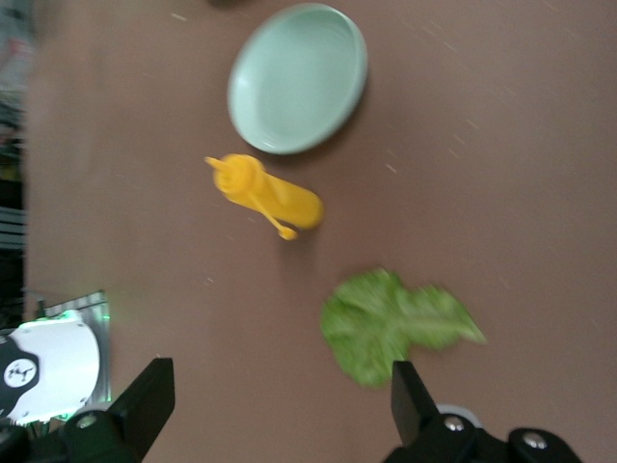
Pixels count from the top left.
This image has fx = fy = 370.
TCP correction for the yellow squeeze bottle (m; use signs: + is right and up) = [-0.047, +0.088]
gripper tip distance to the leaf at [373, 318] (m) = 0.243
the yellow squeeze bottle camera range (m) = 0.328
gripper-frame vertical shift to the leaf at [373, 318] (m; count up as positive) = -0.056
